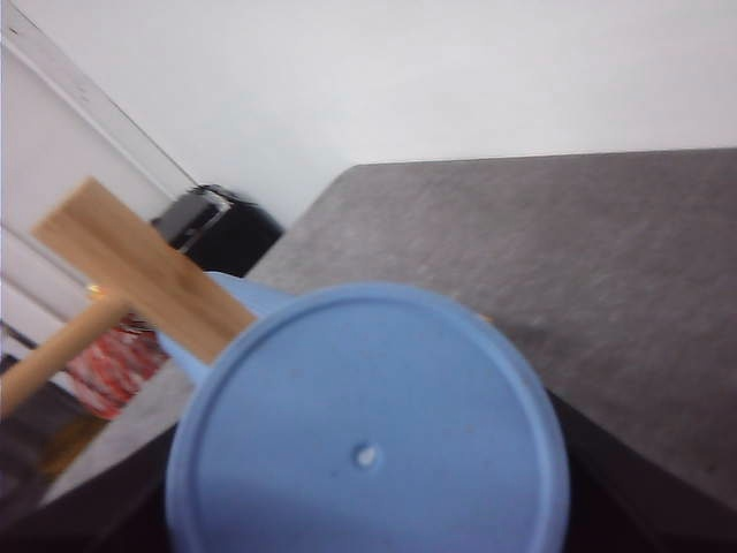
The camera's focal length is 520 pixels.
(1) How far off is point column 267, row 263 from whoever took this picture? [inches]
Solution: 37.5 inches
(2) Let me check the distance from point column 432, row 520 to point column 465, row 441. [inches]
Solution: 0.4 inches
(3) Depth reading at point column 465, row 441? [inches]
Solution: 2.9 inches
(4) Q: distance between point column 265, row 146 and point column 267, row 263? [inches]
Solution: 11.8 inches
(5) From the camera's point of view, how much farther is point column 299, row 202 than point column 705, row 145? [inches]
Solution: 29.1 inches
